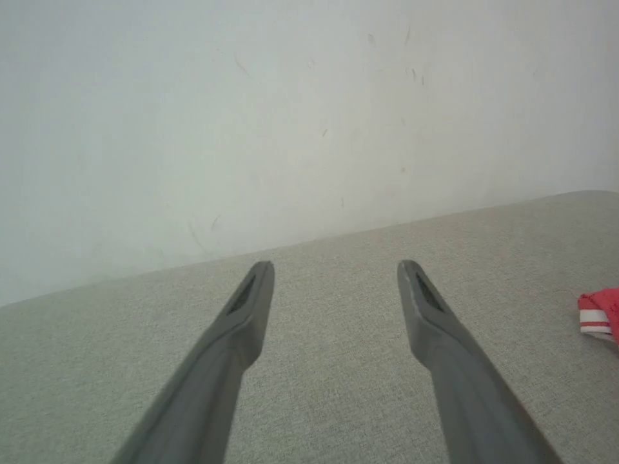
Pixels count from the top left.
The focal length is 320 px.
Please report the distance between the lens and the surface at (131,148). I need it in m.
0.482 m

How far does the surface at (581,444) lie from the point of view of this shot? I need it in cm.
17.4 cm

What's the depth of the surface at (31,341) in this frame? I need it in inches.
13.3 in

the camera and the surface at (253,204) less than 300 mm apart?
No

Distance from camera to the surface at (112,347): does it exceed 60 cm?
No

